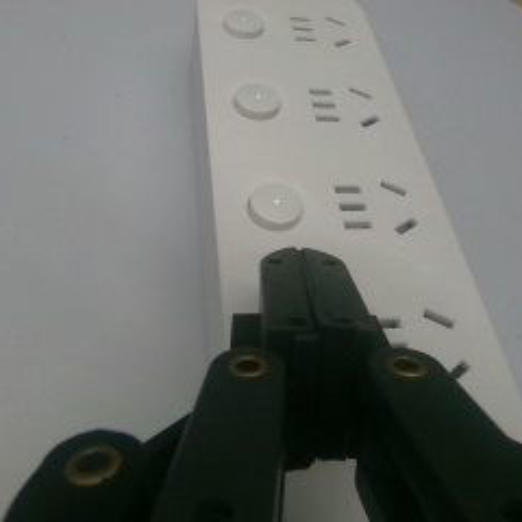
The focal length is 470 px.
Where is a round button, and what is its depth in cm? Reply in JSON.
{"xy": [275, 205], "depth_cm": 12.1}
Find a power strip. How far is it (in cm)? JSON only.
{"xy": [318, 181], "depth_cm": 14.1}
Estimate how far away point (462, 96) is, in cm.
23.2
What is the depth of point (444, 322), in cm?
11.0
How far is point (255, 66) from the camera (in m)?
0.172
